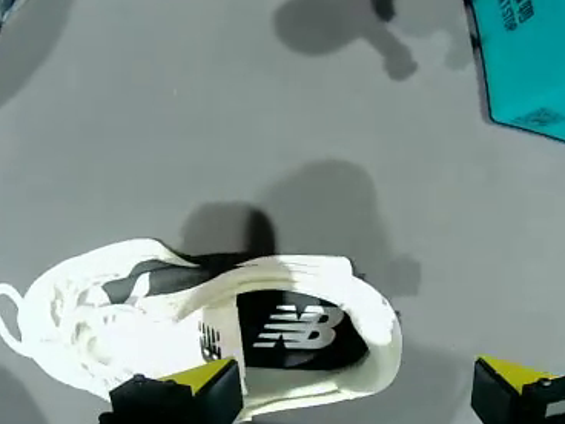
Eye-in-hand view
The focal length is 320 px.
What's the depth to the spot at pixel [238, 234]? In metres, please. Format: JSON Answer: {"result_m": 0.251}
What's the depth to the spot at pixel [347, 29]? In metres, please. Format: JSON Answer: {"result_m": 0.270}
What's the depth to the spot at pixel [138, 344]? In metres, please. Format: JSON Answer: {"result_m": 0.162}
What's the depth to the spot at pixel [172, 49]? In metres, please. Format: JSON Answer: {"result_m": 0.265}
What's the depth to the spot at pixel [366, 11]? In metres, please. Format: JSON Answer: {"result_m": 0.273}
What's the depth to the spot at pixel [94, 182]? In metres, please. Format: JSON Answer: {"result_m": 0.252}
